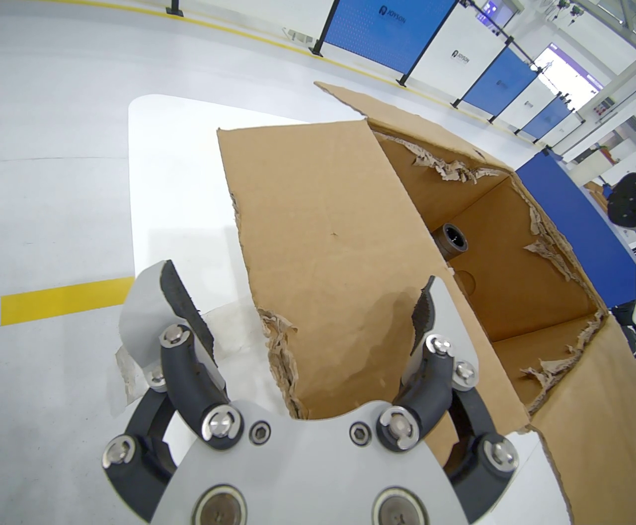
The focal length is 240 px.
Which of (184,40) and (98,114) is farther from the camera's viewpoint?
(184,40)

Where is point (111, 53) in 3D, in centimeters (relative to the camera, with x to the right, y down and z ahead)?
(-121.6, -132.7, 131.8)

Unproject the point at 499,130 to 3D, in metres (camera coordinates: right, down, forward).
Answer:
(3.700, -2.662, 4.339)

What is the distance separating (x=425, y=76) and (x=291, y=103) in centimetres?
271.5

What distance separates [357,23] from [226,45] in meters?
1.570

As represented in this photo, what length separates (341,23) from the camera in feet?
7.803

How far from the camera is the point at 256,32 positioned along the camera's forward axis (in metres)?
2.213

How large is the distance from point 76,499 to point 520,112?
6.914 meters

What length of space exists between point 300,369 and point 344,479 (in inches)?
2.49

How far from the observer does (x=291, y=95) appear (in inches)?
73.99

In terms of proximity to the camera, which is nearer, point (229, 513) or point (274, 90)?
point (229, 513)

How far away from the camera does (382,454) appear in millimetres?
52

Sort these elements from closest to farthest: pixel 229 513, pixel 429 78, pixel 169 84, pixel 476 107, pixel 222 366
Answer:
pixel 229 513 < pixel 222 366 < pixel 169 84 < pixel 429 78 < pixel 476 107

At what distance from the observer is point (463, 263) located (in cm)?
40.5

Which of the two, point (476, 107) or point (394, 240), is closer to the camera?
point (394, 240)

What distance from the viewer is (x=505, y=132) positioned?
14.462 feet

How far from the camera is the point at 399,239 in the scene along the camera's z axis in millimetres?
141

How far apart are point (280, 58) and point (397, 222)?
278.4cm

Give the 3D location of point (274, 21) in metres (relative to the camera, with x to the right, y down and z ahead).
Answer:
(-0.340, -2.449, 2.210)

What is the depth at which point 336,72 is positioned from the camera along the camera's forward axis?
2503 mm

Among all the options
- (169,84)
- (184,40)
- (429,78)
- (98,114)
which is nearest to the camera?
(98,114)

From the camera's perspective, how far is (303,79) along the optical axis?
2.106m

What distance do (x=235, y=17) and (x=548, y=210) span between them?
9.736 feet
